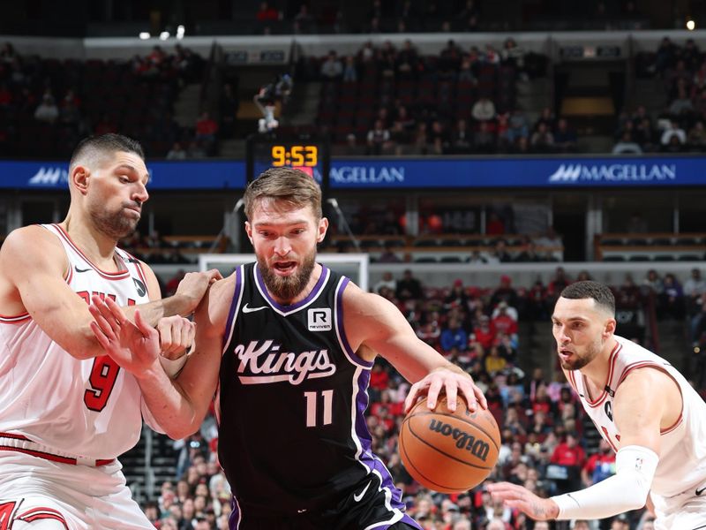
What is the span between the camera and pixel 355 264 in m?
14.4

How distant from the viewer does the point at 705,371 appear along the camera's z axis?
16.8m

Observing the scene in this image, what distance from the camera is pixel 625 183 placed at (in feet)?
73.0

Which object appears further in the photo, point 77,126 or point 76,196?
point 77,126

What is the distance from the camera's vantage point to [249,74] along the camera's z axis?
2823 centimetres

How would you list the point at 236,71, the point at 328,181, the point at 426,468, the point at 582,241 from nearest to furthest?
the point at 426,468
the point at 328,181
the point at 582,241
the point at 236,71

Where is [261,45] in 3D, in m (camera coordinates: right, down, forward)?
(-2.59, -6.23, 27.56)

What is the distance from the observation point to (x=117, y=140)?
15.2ft

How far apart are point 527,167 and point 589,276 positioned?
126 inches

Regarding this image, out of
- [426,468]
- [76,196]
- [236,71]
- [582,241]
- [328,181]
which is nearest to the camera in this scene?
[426,468]

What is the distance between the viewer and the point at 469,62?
2502 cm

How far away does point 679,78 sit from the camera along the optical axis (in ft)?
79.2

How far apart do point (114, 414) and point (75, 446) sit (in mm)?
219

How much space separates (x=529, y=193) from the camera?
78.6 ft

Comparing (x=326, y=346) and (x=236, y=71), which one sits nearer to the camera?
(x=326, y=346)

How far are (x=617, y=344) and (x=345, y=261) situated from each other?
29.1ft

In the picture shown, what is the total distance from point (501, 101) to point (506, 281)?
6.47 meters

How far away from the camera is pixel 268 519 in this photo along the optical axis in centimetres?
406

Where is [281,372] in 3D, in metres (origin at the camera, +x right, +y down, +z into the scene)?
(-0.30, 0.44, 4.01)

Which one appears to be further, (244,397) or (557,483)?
(557,483)

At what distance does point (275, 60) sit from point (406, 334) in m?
24.3

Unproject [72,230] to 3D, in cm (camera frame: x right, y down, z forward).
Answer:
(-131, -16, 452)

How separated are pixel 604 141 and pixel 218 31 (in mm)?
11451
